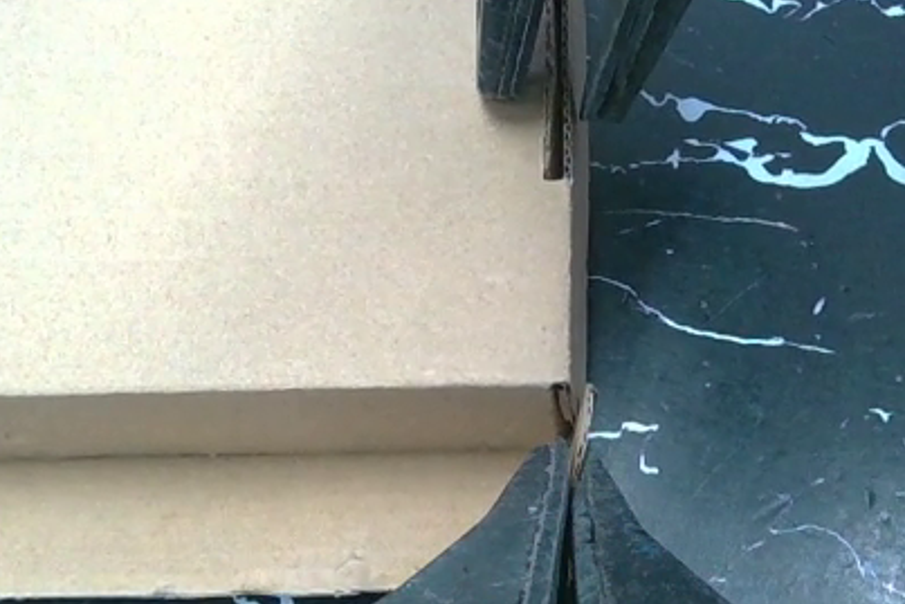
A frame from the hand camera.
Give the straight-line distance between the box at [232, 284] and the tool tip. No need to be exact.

7 cm.

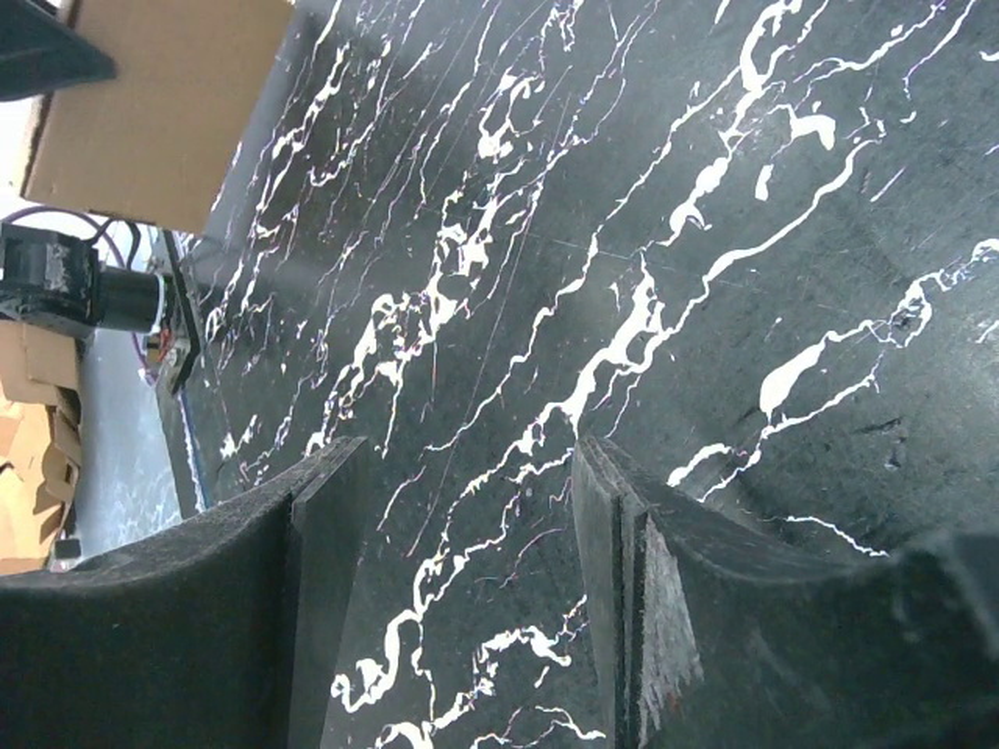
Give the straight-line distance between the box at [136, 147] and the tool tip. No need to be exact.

44 cm.

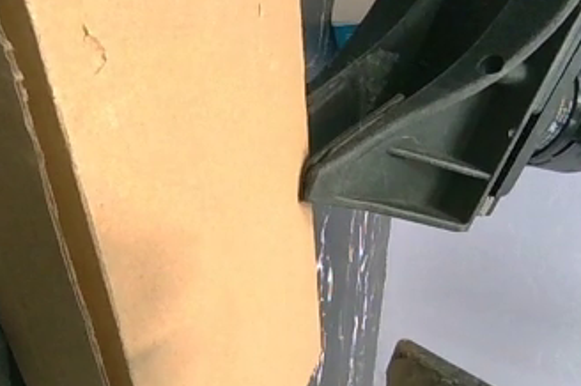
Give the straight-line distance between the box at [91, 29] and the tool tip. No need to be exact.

7 cm.

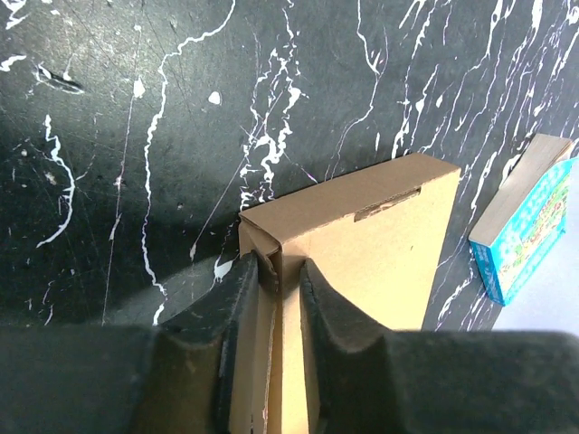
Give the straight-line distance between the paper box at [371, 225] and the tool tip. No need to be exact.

5 cm.

